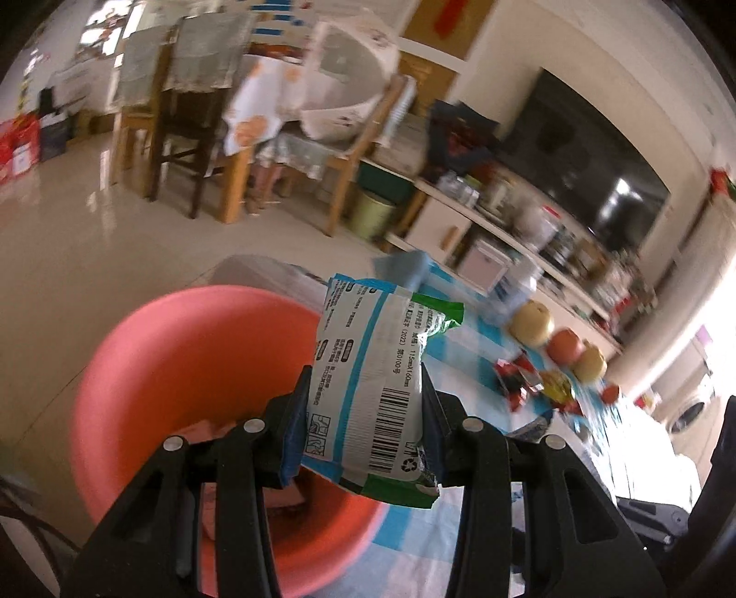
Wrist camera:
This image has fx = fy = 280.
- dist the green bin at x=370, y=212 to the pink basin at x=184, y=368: 55 inches.
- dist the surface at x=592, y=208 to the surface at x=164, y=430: 79 inches.
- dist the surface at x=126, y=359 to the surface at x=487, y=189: 61 inches.
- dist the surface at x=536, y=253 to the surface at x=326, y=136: 48 inches.
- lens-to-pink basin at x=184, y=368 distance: 8 inches.
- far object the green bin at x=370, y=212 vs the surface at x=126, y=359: The green bin at x=370, y=212.
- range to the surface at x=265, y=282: 12 inches.
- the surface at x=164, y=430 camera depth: 7 inches.
